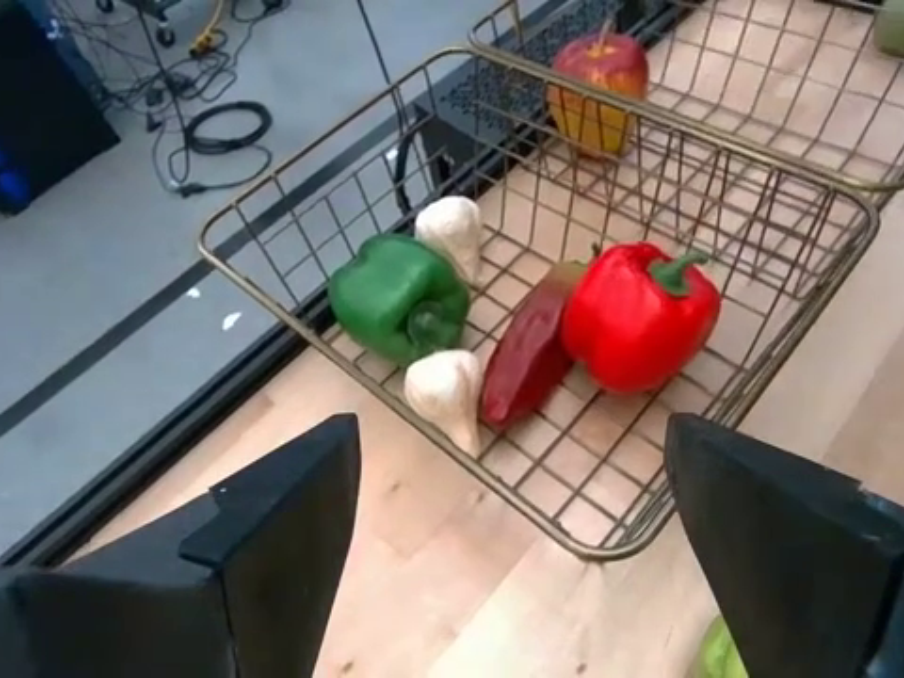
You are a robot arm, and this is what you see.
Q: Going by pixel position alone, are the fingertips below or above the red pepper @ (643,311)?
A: Below.
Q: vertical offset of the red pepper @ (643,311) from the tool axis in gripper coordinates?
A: 38 millimetres down.
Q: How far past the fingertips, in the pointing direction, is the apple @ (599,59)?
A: 382 millimetres.
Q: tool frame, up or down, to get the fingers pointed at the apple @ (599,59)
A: Up.
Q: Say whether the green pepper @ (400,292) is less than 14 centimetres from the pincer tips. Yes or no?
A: No
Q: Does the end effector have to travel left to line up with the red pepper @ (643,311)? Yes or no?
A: No
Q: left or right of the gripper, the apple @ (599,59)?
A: Right!
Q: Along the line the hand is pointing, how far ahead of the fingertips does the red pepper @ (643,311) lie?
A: Approximately 212 millimetres.
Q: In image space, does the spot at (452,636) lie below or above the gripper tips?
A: Below.
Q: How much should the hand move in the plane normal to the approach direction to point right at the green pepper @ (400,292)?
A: 44 millimetres left / 38 millimetres down.
